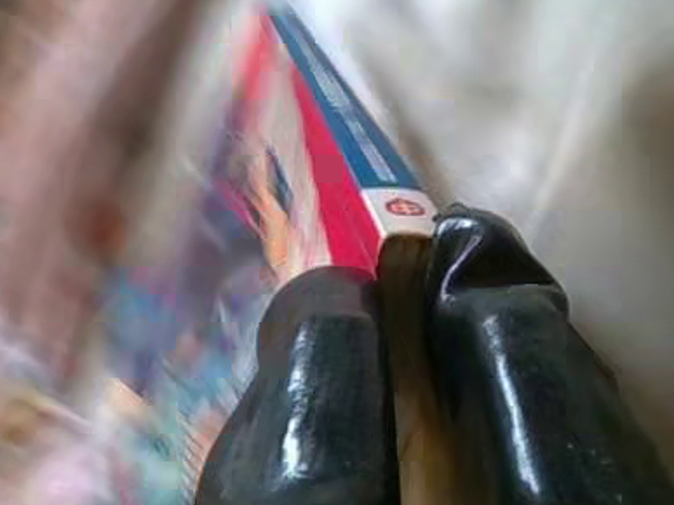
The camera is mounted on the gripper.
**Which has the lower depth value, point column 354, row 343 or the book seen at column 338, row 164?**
Point column 354, row 343

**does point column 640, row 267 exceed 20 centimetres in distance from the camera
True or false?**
False

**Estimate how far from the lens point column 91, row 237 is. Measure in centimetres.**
46.0 centimetres

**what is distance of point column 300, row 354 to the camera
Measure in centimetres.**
6.7 centimetres

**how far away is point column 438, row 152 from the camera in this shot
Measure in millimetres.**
186 millimetres

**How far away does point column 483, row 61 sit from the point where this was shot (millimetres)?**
185 millimetres

